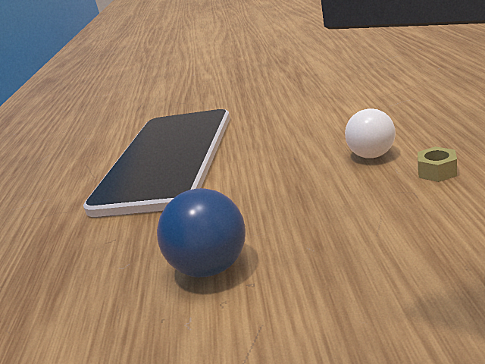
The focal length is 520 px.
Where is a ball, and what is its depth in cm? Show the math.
Location: (370, 133)
Edges: (352, 151), (387, 115)
Span in pixels = sqrt((387 - 352)^2 + (151 - 115)^2) = 50 px
Actual span: about 2.8 cm
Depth = focal length * actual span / span in pixels = 520 * 2.8 / 50 = 29.1 cm
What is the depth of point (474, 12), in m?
0.119
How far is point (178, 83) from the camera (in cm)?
54.3
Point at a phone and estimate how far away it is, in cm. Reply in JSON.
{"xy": [160, 164], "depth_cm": 34.1}
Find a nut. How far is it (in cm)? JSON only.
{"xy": [437, 167], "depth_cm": 26.9}
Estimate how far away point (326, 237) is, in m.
0.248
